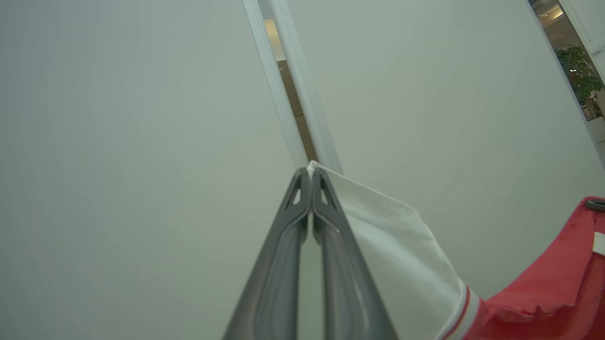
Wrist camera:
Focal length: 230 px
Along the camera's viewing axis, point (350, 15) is 51.6 centimetres out.
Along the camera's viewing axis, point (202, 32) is 43.3 centimetres out.
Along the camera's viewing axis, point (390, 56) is 52.4 centimetres out.
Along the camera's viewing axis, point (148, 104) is 38.1 centimetres out.
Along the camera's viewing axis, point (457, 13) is 58.4 centimetres out.
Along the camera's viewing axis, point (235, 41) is 44.4 centimetres out.
